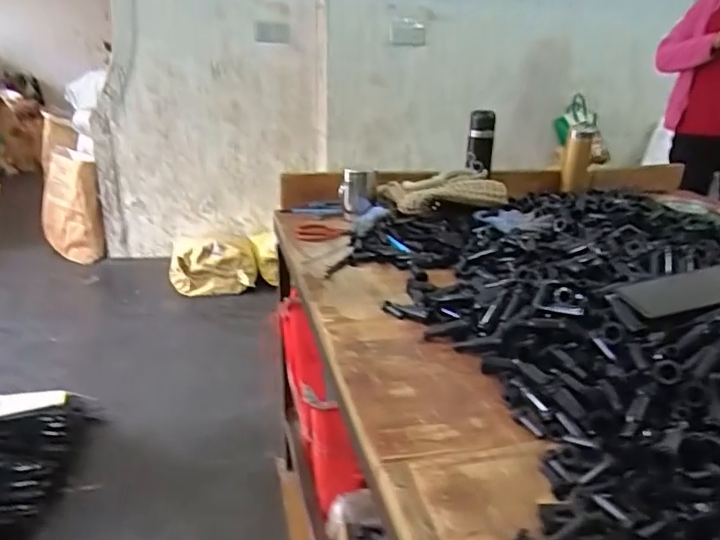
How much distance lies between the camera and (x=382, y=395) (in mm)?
626

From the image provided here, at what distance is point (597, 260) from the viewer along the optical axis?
77.0 centimetres

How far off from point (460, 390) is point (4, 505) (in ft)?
4.02

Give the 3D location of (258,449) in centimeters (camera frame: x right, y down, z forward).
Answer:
(-28.4, 50.2, 155.1)

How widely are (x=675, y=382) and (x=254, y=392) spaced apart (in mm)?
1506

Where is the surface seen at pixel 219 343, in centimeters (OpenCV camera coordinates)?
(-55.0, 28.9, 216.9)

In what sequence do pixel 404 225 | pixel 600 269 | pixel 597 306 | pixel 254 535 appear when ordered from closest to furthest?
pixel 597 306
pixel 600 269
pixel 404 225
pixel 254 535

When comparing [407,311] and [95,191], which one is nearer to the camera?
[407,311]

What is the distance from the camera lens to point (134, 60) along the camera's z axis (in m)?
2.39

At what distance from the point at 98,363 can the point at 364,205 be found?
4.543 ft

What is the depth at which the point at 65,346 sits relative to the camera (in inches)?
84.58

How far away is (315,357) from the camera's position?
125.8cm

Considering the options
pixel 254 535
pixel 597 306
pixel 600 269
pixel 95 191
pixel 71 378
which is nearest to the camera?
pixel 597 306

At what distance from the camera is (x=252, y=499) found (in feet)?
4.69

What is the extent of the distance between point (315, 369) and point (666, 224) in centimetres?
77.1

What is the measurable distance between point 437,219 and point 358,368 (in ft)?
1.71

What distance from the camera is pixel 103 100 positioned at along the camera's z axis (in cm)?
247.4

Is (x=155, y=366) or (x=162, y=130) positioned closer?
(x=155, y=366)

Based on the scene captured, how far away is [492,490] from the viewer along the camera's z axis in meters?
0.50

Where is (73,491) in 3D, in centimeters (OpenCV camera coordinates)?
(-71.9, 55.5, 138.8)

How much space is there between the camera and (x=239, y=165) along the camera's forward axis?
2646 mm

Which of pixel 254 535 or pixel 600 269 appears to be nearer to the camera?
pixel 600 269

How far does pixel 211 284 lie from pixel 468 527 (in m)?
2.06
